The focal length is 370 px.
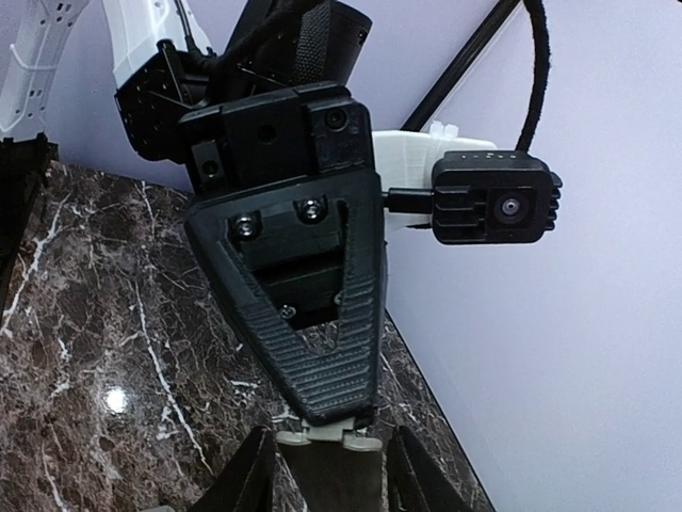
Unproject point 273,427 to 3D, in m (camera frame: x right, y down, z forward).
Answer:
(-0.074, 0.219, 0.433)

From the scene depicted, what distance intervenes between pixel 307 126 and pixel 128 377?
387 mm

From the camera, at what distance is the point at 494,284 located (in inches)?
25.46

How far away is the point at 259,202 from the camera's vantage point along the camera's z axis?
0.112 metres

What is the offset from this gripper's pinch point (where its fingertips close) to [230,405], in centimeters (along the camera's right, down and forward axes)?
(-12.6, 13.5, 32.7)

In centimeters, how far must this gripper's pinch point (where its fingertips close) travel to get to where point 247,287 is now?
4.9

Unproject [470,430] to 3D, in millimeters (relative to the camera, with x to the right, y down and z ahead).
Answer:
(270, 335, 617)

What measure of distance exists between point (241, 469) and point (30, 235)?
0.529 meters

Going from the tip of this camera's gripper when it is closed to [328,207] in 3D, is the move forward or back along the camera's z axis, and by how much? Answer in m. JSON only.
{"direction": "forward", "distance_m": 0.018}

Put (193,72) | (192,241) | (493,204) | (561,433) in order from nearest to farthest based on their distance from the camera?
(192,241)
(493,204)
(193,72)
(561,433)

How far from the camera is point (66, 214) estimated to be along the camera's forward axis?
1.519 feet

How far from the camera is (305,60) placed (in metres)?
0.165

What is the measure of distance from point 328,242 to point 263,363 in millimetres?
48

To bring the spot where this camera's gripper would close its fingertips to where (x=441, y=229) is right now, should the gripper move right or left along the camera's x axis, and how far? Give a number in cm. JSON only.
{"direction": "right", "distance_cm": 4.4}

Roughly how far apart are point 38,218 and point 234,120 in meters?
0.513

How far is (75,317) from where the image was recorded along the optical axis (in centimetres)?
37.0

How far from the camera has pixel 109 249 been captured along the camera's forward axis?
0.478m

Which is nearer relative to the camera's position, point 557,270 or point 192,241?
point 192,241

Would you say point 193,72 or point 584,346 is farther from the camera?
point 584,346

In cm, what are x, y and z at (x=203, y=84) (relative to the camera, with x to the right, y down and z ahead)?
(-7.9, -10.6, 19.9)

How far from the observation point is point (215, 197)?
0.374ft

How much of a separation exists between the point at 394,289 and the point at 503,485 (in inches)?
19.32

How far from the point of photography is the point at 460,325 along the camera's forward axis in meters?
0.685

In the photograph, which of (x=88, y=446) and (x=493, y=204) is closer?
(x=493, y=204)

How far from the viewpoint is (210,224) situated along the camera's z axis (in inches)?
4.22

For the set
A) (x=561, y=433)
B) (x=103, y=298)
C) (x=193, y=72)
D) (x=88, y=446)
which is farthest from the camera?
(x=561, y=433)

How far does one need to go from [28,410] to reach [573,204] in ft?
2.725
